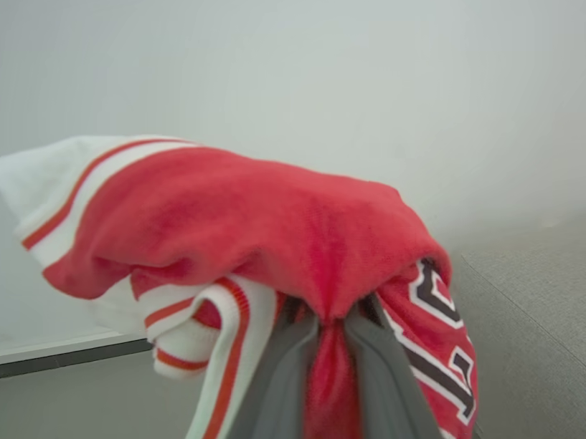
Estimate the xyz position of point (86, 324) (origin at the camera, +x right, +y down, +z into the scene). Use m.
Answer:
(-0.424, 0.218, 0.734)

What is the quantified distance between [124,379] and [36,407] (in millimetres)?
159

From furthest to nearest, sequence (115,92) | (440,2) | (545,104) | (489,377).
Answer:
(545,104) → (440,2) → (115,92) → (489,377)

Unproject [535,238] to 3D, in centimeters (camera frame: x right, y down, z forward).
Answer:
(44.6, 3.4, 60.0)

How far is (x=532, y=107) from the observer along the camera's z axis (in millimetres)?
790

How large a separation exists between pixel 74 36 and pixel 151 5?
115 millimetres

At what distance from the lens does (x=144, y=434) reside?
630mm

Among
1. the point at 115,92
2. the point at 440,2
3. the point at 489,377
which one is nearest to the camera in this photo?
the point at 489,377

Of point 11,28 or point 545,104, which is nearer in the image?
point 11,28

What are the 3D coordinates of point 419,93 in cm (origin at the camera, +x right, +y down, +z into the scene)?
(25.7, -25.4, 70.3)

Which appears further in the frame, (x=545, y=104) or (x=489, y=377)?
(x=545, y=104)

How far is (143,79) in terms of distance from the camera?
1.863 ft

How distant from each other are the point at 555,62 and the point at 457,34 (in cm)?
28.7

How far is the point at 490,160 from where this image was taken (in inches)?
32.89

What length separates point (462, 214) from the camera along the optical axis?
89.6 centimetres

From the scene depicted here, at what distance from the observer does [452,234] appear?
3.029ft

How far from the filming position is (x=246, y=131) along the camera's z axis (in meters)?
0.647

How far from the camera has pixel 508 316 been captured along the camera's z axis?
0.485 m

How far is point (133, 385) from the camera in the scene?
2.363 feet

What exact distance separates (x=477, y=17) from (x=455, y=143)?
0.247m

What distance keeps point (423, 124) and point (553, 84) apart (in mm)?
348

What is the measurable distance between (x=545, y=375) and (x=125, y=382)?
762 mm

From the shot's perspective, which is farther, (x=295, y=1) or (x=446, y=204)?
(x=446, y=204)
